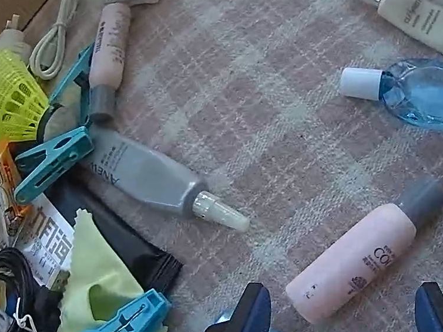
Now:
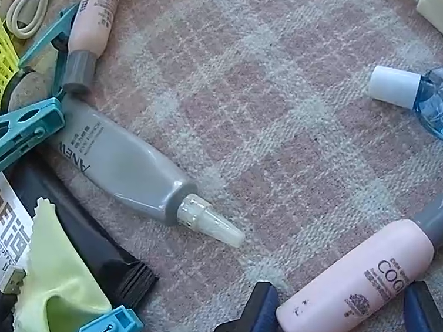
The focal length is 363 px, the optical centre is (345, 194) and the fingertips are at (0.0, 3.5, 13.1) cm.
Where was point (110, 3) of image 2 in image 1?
[120, 43]
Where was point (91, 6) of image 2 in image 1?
[104, 47]
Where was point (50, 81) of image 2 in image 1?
[77, 113]
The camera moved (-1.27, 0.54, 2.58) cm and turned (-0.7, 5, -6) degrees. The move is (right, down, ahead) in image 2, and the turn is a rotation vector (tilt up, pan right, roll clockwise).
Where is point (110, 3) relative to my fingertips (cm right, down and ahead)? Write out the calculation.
Same point in image 1: (120, 43)
Lens distortion: too large to triangulate
Depth: about 12.6 cm
Right of the camera: about -11.1 cm
Down from the camera: about -9.0 cm
Offset = (right, down, depth) - fingertips = (-11.1, -9.0, 12.6) - (0.0, 3.5, 13.1) = (-11.1, -12.5, -0.5) cm
Between the fingers? no
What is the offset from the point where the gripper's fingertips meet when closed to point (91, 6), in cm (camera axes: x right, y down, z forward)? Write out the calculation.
Same point in image 1: (104, 47)
Lens distortion: too large to triangulate
Depth: about 12.0 cm
Right of the camera: about -11.8 cm
Down from the camera: about -8.7 cm
Offset = (right, down, depth) - fingertips = (-11.8, -8.7, 12.0) - (0.0, 3.5, 13.1) = (-11.8, -12.2, -1.1) cm
Between the fingers? no
